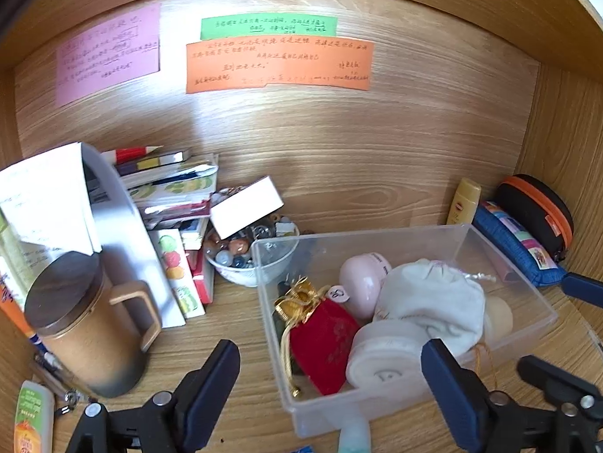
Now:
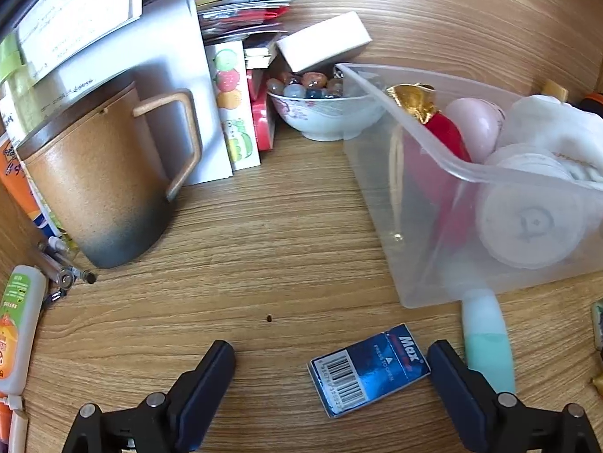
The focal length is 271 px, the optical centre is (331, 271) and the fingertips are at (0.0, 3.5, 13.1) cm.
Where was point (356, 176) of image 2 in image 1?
[269, 341]
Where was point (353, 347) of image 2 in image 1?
out of view
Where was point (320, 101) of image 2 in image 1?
[242, 270]
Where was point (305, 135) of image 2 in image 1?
[238, 284]
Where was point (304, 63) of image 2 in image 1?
[229, 231]
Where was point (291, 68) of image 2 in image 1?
[220, 236]
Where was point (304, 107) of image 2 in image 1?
[232, 272]
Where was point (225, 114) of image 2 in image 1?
[174, 283]
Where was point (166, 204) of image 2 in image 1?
[142, 354]
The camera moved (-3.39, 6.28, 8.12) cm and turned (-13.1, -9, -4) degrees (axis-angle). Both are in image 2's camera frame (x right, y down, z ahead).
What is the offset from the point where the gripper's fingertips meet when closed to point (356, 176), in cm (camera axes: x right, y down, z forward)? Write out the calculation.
Same point in image 1: (269, 341)
Lens distortion: small
With the camera's turn undone = (269, 341) rotated by (13.1, 9, 4) degrees = (312, 274)
Shift in y = 274 - 176 = 98 px
Pixels from centre = 274 - 271 = 3 px
Depth = (focal length * move down - pixels from centre * move ahead) / shift = (271 * 6.28 - 3 * 8.12) / 98 = (1701.88 - 24.36) / 98 = 1677.52 / 98 = 17.1 cm
Right of the camera: about 1.7 cm
Down from the camera: about -6.2 cm
Offset = (right, down, depth) - fingertips = (1.7, -6.2, 17.1) - (0.0, 3.5, 13.1) = (1.7, -9.7, 4.0) cm
Would closing now pinch that exact spot? no
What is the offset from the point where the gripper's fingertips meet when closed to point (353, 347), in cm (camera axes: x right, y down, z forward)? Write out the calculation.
Same point in image 1: out of view, so can't triangulate
Depth by eye: about 11.4 cm
Right of the camera = (x - centre x) * depth / focal length = (353 - 331) * 11.4 / 271 = 0.9 cm
Down from the camera = (y - centre y) * depth / focal length = (347 - 271) * 11.4 / 271 = 3.2 cm
Offset = (right, down, depth) - fingertips = (0.9, 3.2, 11.4) - (0.0, 3.5, 13.1) = (0.9, -0.3, -1.7) cm
Would closing now pinch that exact spot? yes
